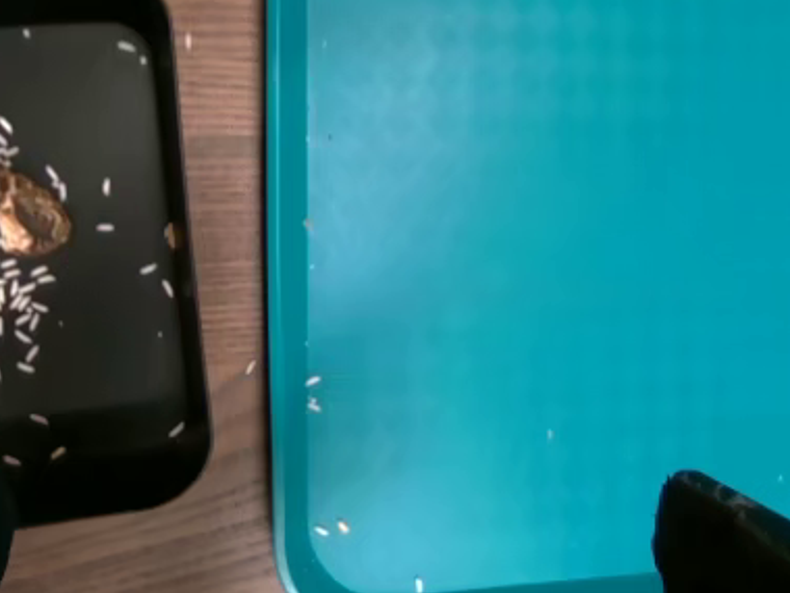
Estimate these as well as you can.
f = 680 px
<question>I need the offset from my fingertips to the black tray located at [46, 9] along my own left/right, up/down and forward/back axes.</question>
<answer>left: 11 cm, up: 5 cm, forward: 19 cm</answer>
